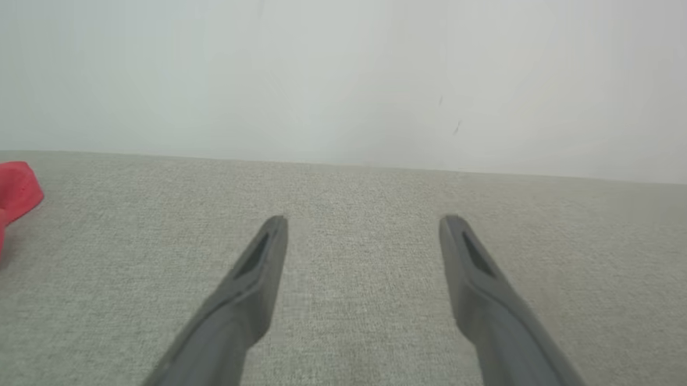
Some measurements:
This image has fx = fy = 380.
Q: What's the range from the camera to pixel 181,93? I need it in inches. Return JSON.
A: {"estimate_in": 18.4}
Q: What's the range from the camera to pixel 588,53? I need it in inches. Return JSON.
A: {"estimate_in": 20.2}
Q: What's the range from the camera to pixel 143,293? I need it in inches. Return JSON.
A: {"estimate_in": 7.4}
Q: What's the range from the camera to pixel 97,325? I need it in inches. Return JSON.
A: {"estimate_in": 6.6}
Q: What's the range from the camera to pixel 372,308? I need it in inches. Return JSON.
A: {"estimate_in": 7.6}
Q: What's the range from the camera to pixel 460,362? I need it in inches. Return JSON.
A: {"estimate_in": 6.6}
